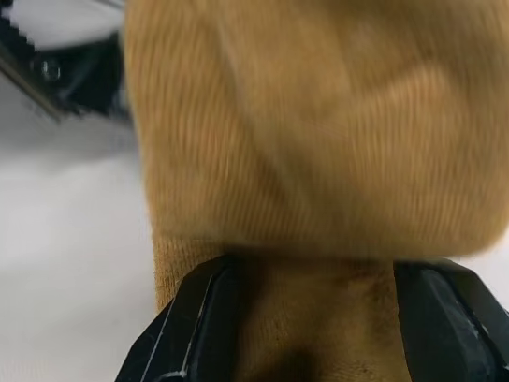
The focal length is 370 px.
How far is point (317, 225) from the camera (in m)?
0.069
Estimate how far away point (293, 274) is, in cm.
9.6
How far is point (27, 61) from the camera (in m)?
0.091
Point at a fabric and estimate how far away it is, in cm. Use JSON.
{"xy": [407, 97], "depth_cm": 5.6}
